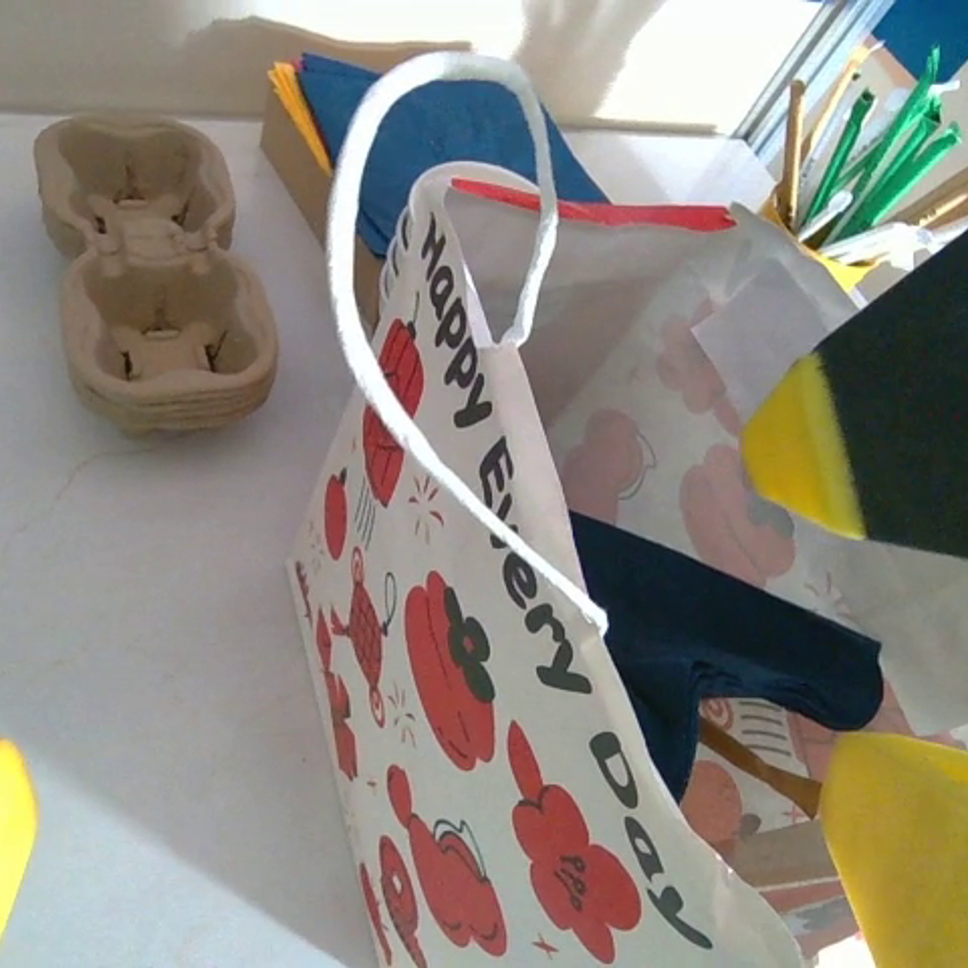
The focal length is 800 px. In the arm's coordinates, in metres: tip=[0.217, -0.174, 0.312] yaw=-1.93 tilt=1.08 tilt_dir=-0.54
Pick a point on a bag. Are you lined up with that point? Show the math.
Bag: at (513, 817)
Spot straight below the gripper: (205, 956)
Offset right in the picture ≈ 0.059 m
Offset up in the picture ≈ 0.021 m
Picture right, in the arm's axes = (cos(yaw), sin(yaw)) = (cos(-1.93), sin(-1.93)) = (-0.352, -0.936)
Picture up, in the arm's axes = (-sin(yaw), cos(yaw)) = (0.936, -0.352)
Move = offset right × picture right + offset up × picture up = 0.059 × (-0.352, -0.936) + 0.021 × (0.936, -0.352) = (-0.001, -0.063) m
Goal = tip + move = (0.217, -0.174) + (-0.001, -0.063) = (0.216, -0.237) m
Length of the move = √((-0.001)² + (-0.063)²) = 0.063 m
Lined up (within 0.02 m)? 0.063 ≥ 0.02, so no
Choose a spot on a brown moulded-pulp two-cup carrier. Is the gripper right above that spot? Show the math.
Brown moulded-pulp two-cup carrier: at (166, 317)
Spot straight below the gripper: (205, 956)
Offset right in the picture ≈ -0.070 m
Offset up in the picture ≈ 0.309 m
Picture right, in the arm's axes = (cos(yaw), sin(yaw)) = (cos(-1.93), sin(-1.93)) = (-0.352, -0.936)
Picture up, in the arm's axes = (-sin(yaw), cos(yaw)) = (0.936, -0.352)
Move = offset right × picture right + offset up × picture up = -0.070 × (-0.352, -0.936) + 0.309 × (0.936, -0.352) = (0.314, -0.043) m
Goal = tip + move = (0.217, -0.174) + (0.314, -0.043) = (0.531, -0.217) m
Length of the move = √(0.314² + (-0.043)²) = 0.317 m
Lined up (within 0.02 m)? 0.317 ≥ 0.02, so no
